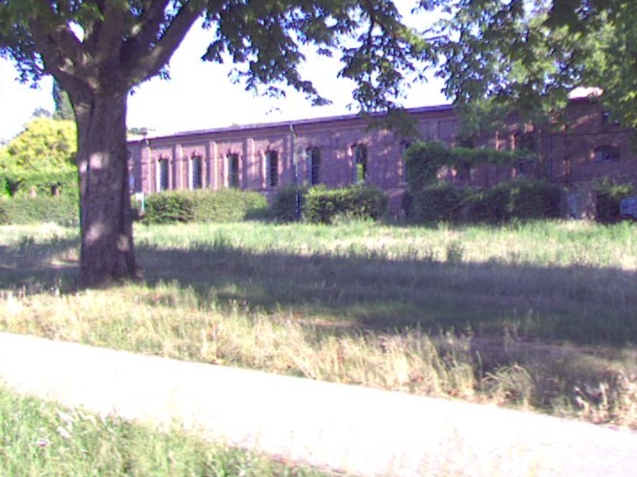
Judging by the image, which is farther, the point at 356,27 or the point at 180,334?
the point at 356,27

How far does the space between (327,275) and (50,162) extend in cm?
7109

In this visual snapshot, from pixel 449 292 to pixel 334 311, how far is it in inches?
70.7

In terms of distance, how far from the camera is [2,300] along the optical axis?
1205 centimetres

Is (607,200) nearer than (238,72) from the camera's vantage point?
No

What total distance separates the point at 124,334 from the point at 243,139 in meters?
60.4

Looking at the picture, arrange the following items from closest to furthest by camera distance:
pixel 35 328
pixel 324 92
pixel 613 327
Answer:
pixel 613 327 → pixel 35 328 → pixel 324 92

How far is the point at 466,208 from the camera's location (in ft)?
125

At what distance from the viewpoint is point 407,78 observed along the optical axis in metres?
15.6

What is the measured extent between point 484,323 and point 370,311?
4.43 feet

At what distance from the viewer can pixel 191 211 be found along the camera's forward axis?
165ft

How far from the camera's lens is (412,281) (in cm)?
1251

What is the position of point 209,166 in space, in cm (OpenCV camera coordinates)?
(-815, -533, 7186)

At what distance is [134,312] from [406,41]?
23.8ft

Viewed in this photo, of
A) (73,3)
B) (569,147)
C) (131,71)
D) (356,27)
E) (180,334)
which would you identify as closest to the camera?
(180,334)

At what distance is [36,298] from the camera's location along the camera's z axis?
11836 millimetres

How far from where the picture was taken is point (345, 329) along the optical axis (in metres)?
8.27

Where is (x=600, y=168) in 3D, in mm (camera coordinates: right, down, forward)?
(14970, -3608, 49280)

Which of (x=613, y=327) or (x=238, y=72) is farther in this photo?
(x=238, y=72)

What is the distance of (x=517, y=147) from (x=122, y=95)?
110 ft

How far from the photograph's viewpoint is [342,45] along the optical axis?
52.4 ft

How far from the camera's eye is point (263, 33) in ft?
48.3

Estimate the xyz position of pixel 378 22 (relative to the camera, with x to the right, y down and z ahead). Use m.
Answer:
(1.15, -3.98, 17.71)
